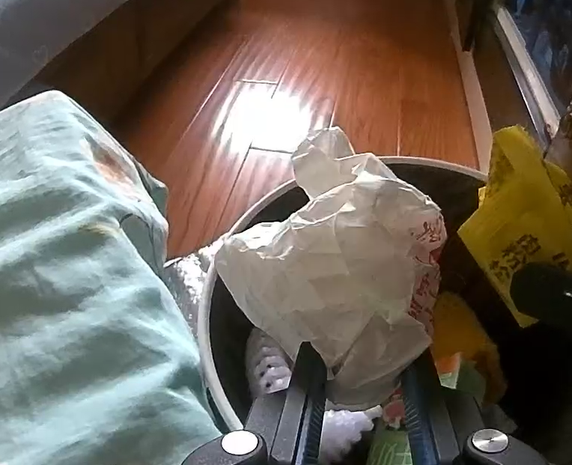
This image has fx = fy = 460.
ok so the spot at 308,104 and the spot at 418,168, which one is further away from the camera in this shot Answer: The spot at 308,104
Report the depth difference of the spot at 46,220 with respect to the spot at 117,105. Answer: About -842 mm
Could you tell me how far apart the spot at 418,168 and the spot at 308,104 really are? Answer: About 990 mm
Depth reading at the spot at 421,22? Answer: About 1623 mm
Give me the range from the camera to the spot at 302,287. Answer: About 100 mm
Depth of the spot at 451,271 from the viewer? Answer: About 294 mm
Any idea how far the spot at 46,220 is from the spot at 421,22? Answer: About 1737 mm
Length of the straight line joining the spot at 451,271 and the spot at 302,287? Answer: About 221 mm
